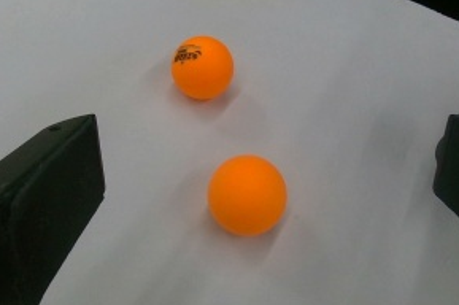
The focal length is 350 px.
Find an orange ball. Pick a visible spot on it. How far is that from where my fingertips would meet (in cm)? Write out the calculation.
Where the fingertips would meet: at (262, 128), depth ≈ 11.2 cm
Orange ball: at (246, 186), depth ≈ 16.4 cm
Ahead = object depth - fingertip depth = 16.4 - 11.2 = 5.2 cm
Right of the fingertips ≈ -0.3 cm
Down from the fingertips ≈ 2.8 cm
Straight-line distance = sqrt(ahead^2 + right^2 + down^2) = sqrt(5.2^2 + (-0.3)^2 + 2.8^2) = 5.9 cm
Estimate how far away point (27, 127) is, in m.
0.200
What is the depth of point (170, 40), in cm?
26.0
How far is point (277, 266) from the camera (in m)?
0.179
